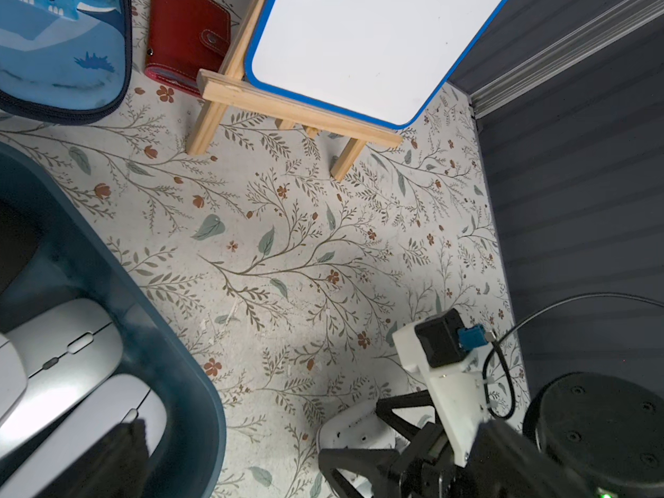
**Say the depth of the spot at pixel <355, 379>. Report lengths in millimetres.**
389

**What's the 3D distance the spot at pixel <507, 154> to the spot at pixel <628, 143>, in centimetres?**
19.3

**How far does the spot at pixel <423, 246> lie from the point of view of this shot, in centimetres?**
53.0

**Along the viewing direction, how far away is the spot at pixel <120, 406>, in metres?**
0.224

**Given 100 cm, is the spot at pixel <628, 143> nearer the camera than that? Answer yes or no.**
yes

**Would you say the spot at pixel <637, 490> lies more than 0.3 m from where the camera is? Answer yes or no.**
no

